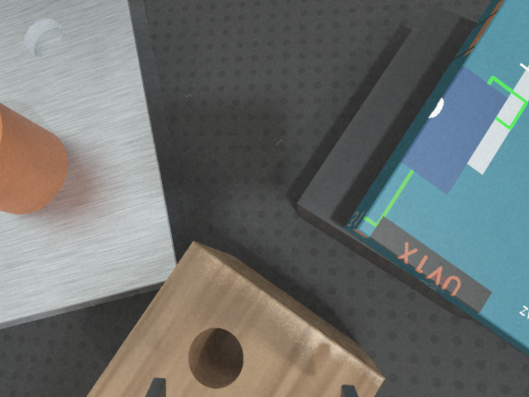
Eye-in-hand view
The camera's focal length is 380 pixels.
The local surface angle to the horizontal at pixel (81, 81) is 0°.
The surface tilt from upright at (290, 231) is 90°.
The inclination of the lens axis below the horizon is 75°.
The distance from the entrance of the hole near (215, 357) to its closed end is 1.3 in.
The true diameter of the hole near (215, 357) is 0.7 in.
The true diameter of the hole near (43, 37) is 0.9 in.
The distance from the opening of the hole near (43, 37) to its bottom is 0.3 in.
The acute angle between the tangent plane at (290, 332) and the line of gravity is 90°.
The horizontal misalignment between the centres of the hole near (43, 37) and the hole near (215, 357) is 7.2 in.
